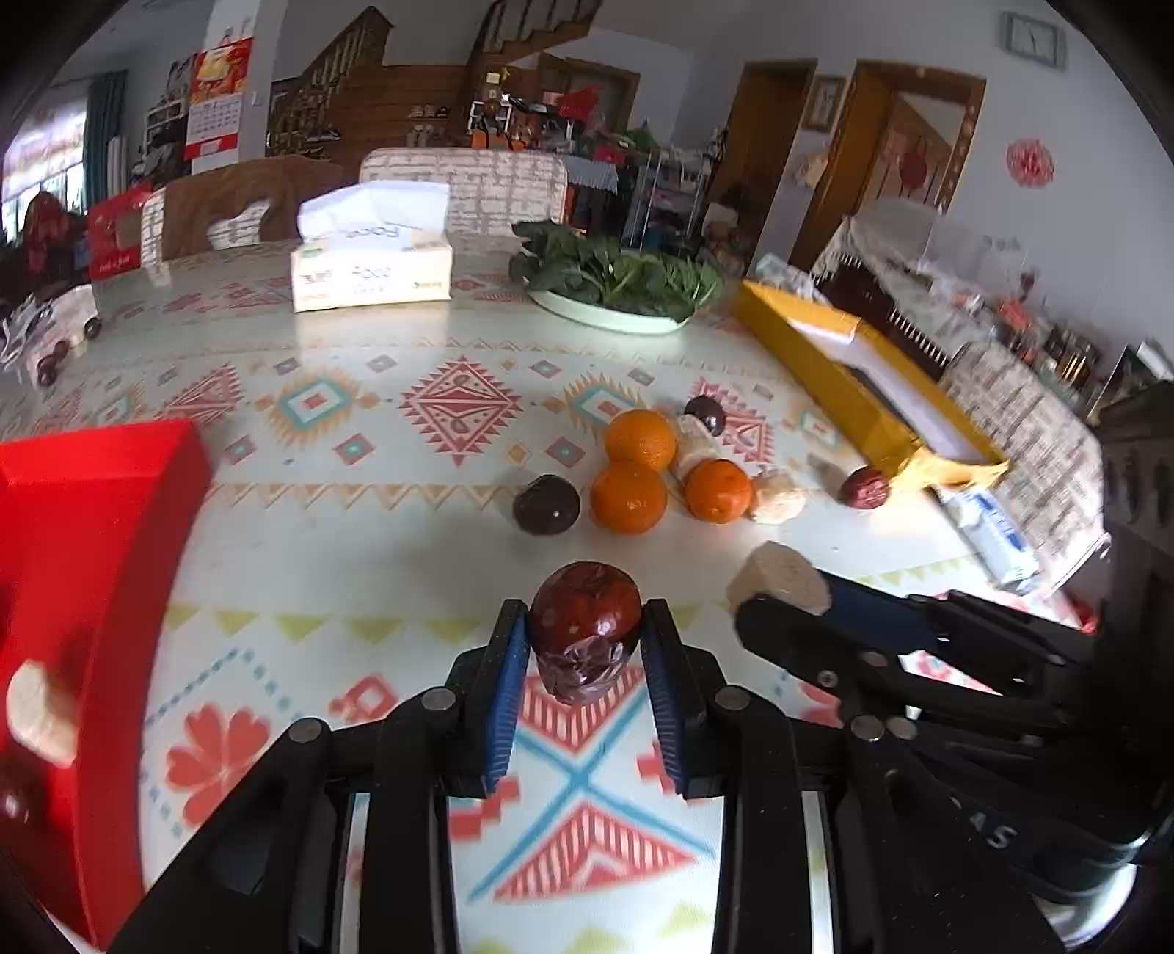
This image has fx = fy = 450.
the tissue box seen at <376, 263> depth from viewpoint (centimeters) = 30.2
width across the dark brown fruit seen at <544, 508> (centimeters) = 2.8
camera range to the dark brown fruit seen at <544, 508> (centimeters) = 18.3
